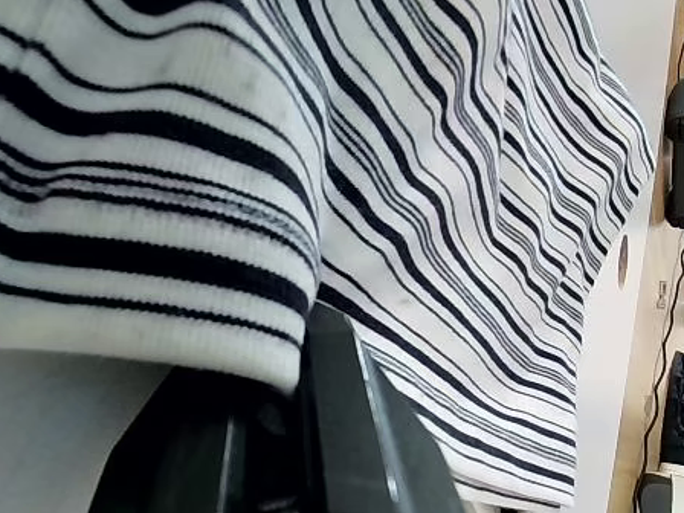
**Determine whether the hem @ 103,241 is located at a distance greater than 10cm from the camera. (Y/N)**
N.

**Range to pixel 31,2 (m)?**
~0.063m.

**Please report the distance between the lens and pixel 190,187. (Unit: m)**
~0.060m.

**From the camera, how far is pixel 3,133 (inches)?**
~2.3in.

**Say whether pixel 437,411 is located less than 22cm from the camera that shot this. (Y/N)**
Y.

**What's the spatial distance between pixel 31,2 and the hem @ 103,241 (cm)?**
~3.7cm.

